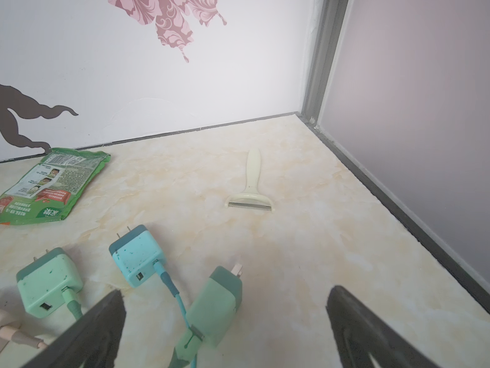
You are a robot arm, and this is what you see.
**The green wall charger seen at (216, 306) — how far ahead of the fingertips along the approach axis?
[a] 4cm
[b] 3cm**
a

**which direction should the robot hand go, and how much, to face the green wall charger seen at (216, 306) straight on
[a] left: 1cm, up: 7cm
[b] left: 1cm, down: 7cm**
b

